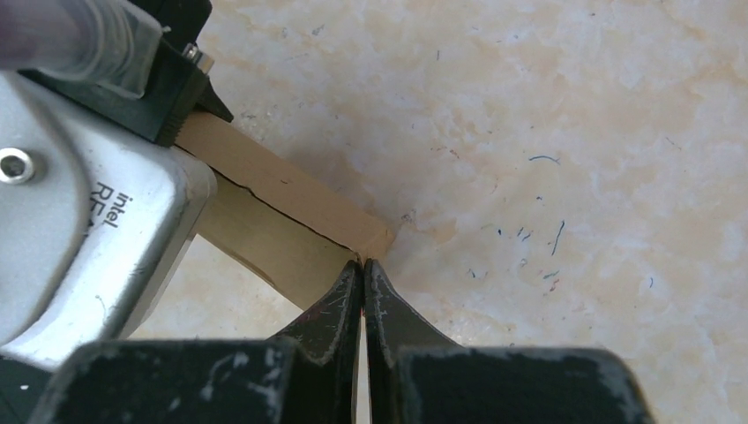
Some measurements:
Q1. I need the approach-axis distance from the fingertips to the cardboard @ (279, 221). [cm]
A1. 2.6 centimeters

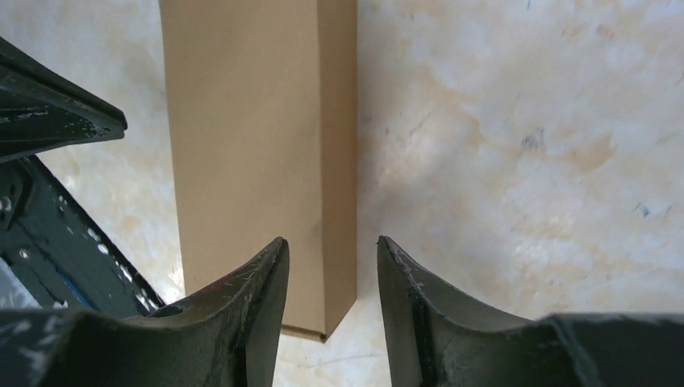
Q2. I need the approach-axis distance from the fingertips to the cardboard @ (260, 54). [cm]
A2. 7.5 centimeters

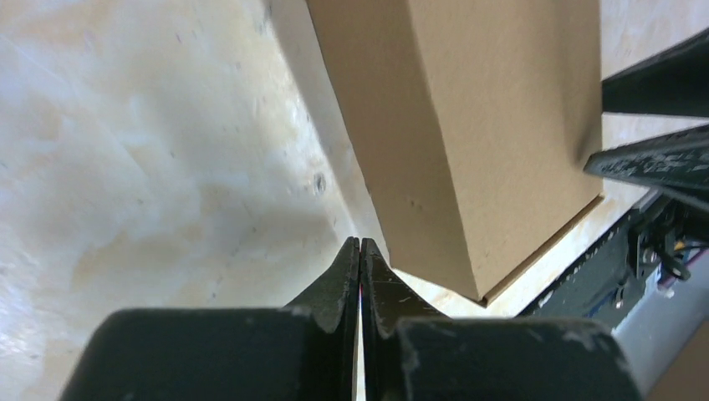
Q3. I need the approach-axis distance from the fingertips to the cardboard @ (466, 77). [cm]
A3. 1.9 centimeters

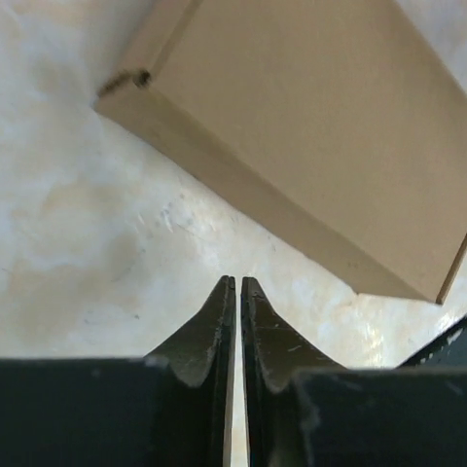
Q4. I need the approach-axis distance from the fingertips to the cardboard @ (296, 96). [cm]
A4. 5.2 centimeters

